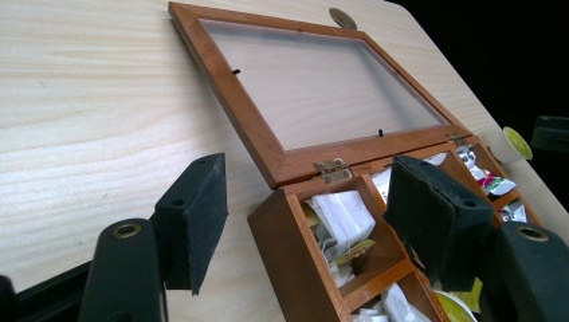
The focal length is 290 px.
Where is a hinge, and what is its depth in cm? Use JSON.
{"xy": [334, 171], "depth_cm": 18.1}
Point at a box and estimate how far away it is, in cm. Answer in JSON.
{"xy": [302, 77], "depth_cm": 28.3}
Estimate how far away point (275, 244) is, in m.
0.167
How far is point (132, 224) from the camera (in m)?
0.068
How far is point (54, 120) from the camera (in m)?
0.167
